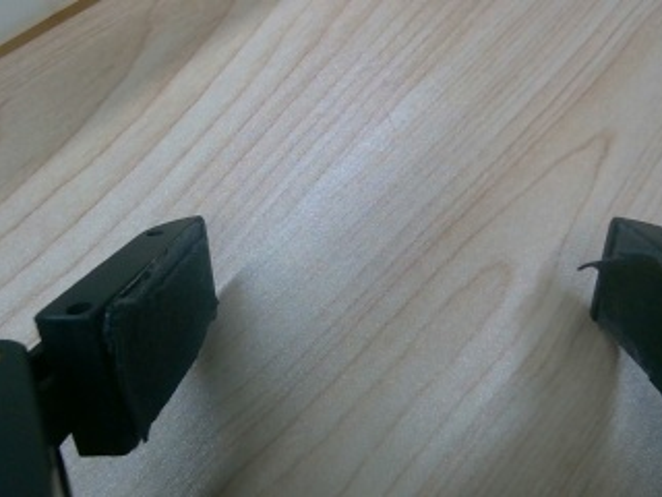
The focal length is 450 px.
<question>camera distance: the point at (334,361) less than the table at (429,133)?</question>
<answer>yes</answer>
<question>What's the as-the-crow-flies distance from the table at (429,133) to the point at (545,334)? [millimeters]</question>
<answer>Looks like 58 mm.</answer>
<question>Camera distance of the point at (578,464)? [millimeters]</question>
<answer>Its depth is about 83 mm.</answer>
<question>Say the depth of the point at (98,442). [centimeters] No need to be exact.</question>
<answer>The point at (98,442) sits about 7 cm away.</answer>
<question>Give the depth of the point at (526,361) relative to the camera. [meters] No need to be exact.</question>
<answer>Approximately 0.09 m.</answer>
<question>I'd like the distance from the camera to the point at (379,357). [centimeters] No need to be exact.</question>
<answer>Approximately 10 cm.</answer>
